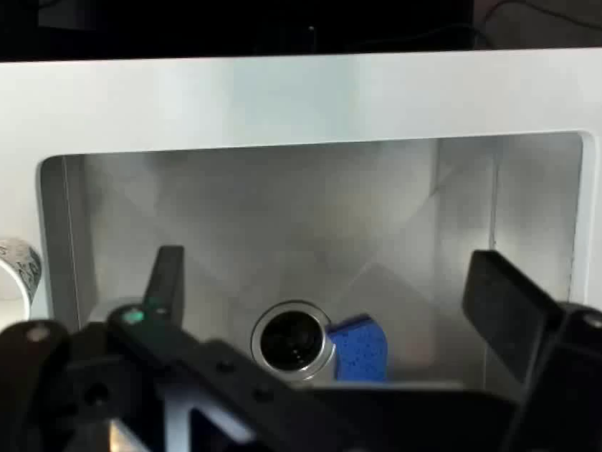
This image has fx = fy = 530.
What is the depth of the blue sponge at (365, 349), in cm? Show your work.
Actual size: about 6.9 cm
Endpoints: (337, 355), (387, 346)
Size in pixels = sqrt((387 - 337)^2 + (355 - 346)^2) = 51 px
Depth = focal length * actual size / size in pixels = 530 * 6.9 / 51 = 71.7 cm
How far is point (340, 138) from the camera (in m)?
0.496
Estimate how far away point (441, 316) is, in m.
0.735
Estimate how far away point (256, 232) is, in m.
0.684
